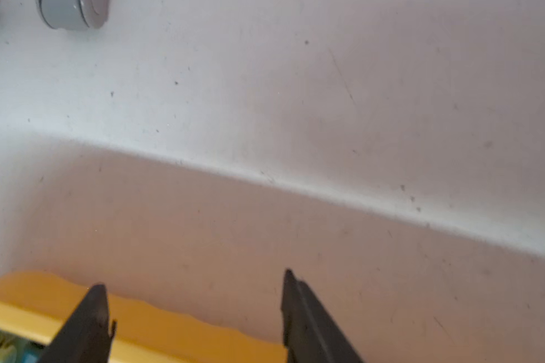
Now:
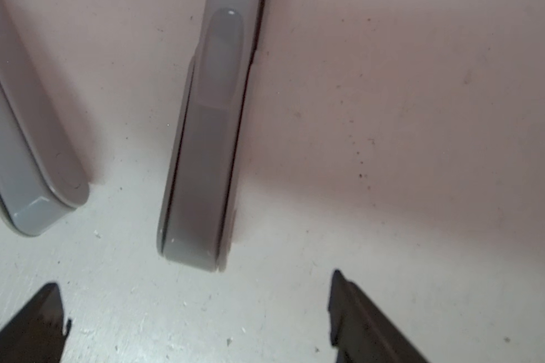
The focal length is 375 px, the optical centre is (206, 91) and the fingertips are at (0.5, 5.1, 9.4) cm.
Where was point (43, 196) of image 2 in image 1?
out of view
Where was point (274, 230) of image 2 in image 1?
[136, 5]
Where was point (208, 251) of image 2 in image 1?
[74, 4]
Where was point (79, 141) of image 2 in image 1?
out of view
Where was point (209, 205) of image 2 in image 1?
out of view
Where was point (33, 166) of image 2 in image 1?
out of view
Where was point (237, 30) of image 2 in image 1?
out of view
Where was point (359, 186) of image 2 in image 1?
out of view
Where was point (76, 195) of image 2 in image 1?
out of view
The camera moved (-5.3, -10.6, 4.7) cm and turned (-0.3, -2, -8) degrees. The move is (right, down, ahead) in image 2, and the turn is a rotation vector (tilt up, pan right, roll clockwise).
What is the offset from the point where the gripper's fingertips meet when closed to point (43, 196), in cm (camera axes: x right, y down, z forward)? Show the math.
Match in image 1: out of view, so can't triangulate
Estimated depth ~ 15.2 cm
Right of the camera ~ -6.6 cm
Down from the camera ~ 4.0 cm
From the fingertips = (right, down, depth) - fingertips = (-6.6, 4.0, 15.2) - (0.5, 5.1, 9.4) = (-7.1, -1.1, 5.8) cm
Would the fingertips close on that exact spot? no
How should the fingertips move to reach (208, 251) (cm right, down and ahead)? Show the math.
Match in image 1: (74, 4)
Lens distortion: small
Corrected for the turn = (74, 4) rotated by (0.3, 2, 8) degrees = (102, -14)
Disparity in y = -14 - 251 = -265 px
Pixels from centre = -14 - 91 = -105 px
Depth = (focal length * move down - pixels from centre * move ahead) / disparity = (375 * (-10.6) - (-105) * 4.7) / (-265) = (-3975 - (-493.5)) / (-265) = -3481.5 / (-265) = 13.1 cm
Right of the camera ~ 0.1 cm
Down from the camera ~ 5.3 cm
From the fingertips = (right, down, depth) - fingertips = (0.1, 5.3, 13.1) - (0.5, 5.1, 9.4) = (-0.4, 0.2, 3.7) cm
Would the fingertips close on that exact spot? no
